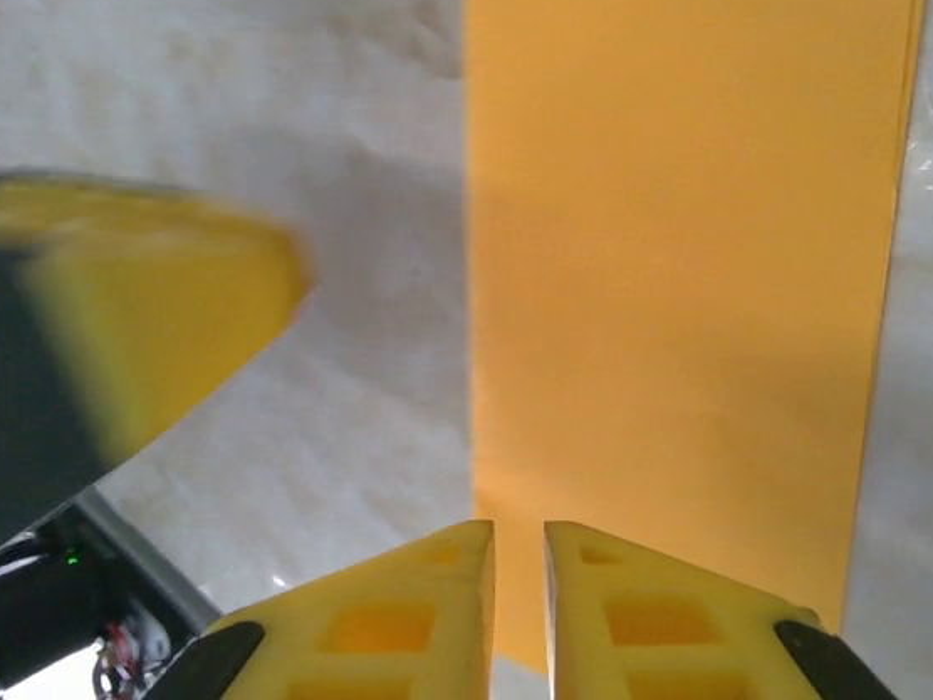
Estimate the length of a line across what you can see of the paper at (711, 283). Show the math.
Physical size ≈ 10.1 cm
Edges: (470, 283), (885, 283)
Apparent size = 885 - 470 = 415 px
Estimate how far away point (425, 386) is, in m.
0.204
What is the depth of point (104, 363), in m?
0.100
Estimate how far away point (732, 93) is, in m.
0.132
